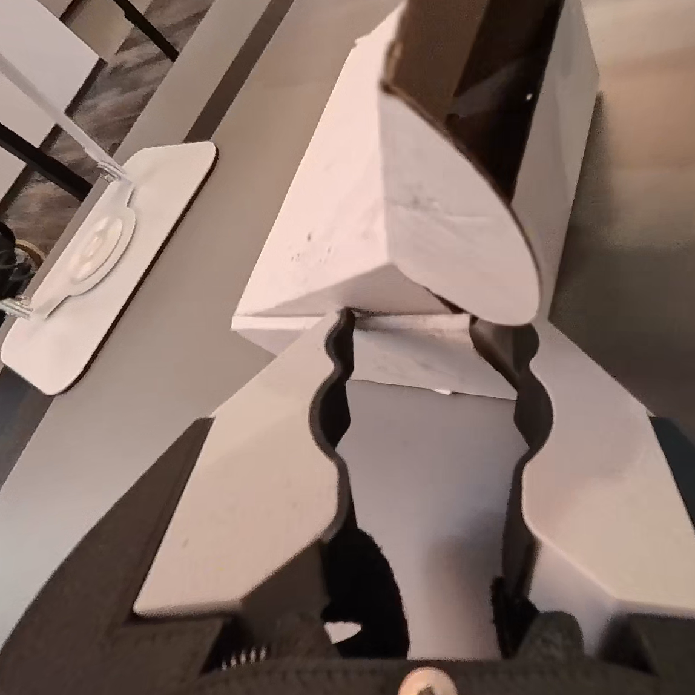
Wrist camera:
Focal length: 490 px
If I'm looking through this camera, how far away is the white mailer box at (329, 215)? 170 millimeters
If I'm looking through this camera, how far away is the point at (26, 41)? 4071 millimeters
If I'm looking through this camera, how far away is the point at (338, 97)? 225 millimeters
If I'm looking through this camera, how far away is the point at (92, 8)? 4823 millimeters
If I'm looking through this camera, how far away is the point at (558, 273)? 176 millimeters
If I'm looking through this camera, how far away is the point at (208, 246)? 355 millimeters
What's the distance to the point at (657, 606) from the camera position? 54 millimeters
